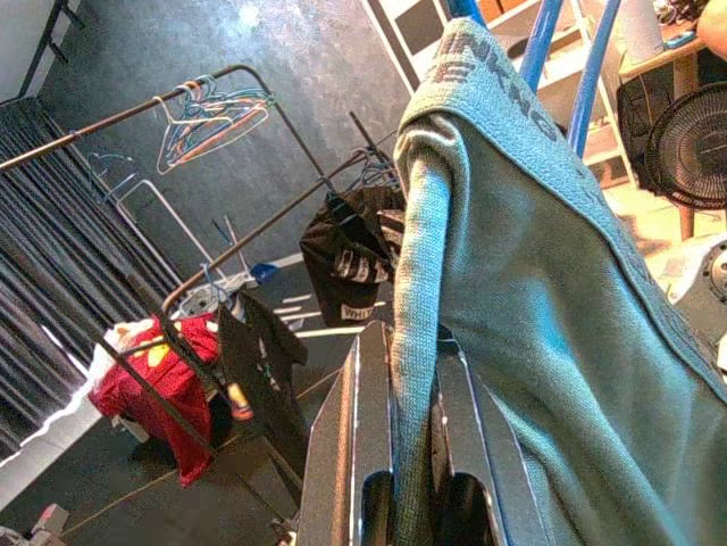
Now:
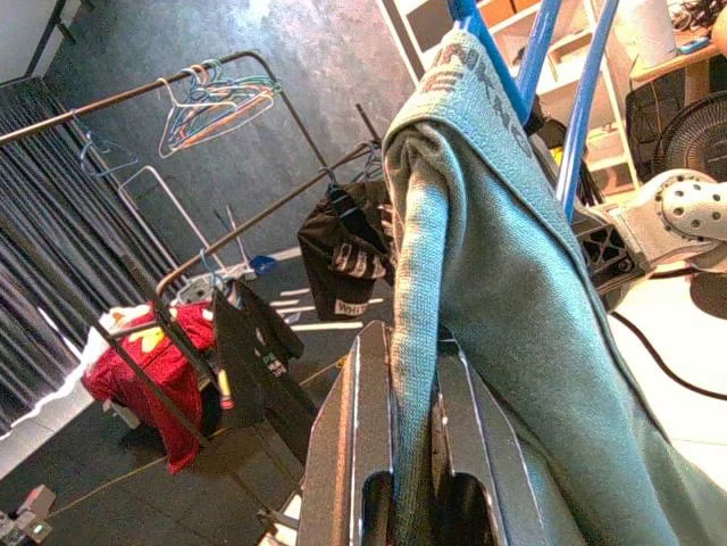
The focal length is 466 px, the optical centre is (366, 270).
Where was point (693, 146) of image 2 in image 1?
[684, 138]
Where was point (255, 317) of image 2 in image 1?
[258, 326]
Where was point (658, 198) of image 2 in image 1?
moved
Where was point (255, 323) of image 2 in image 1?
[259, 332]
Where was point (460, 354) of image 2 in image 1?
on the gripper
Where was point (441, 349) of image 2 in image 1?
on the gripper
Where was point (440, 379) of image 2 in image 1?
on the gripper
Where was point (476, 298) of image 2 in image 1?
moved
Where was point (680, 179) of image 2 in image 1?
moved
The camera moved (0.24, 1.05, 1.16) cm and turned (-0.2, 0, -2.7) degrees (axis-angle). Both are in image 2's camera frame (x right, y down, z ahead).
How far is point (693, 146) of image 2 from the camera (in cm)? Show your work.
In image 1: (684, 138)
Lens distortion: small
Corrected for the turn = (684, 138) rotated by (0.2, 0, 2.7) degrees = (690, 151)
Shift in y = 151 − 146 = 5 px, too small to triangulate
Depth ≈ 97.0 cm
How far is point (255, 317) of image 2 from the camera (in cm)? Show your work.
In image 1: (258, 326)
Lens distortion: small
Corrected for the turn = (258, 326) rotated by (0.2, 0, 2.7) degrees = (256, 319)
Shift in y = 319 − 317 = 2 px, too small to triangulate
Depth ≈ 109.4 cm
